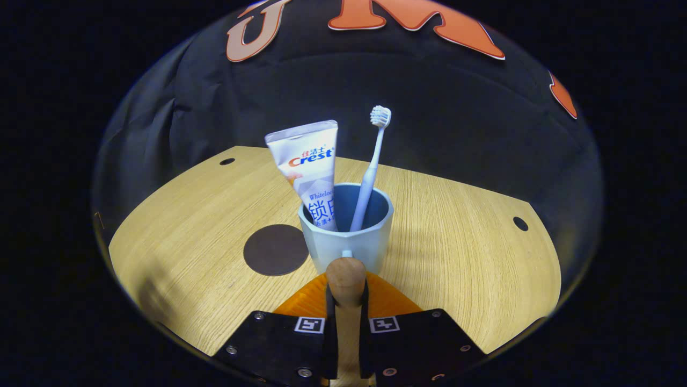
Operator: Which of the two, point column 430, row 254 or point column 433, row 291, is further from the camera?
Robot: point column 430, row 254
Operator: how far is point column 430, row 254 from point column 467, row 174 in real life
Report lengths in m. Digits only.
Robot: 0.304
Operator: quick q: point column 453, row 202 under 0.2 meters from the cam?
Robot: no
Operator: Roughly how far is point column 340, row 285 from point column 415, row 134 in the actual scene? Report lengths in m. Digits only.
Robot: 0.384
Operator: Give me the range from the camera to point column 340, row 285. Report lengths in m. Digits only.
Robot: 0.087
Operator: Which is closest to the camera between point column 415, row 134 and point column 312, row 274?
Robot: point column 312, row 274
Operator: For this image, determine the depth of point column 467, row 174. Report lengths in m. Digits only.
Robot: 0.365
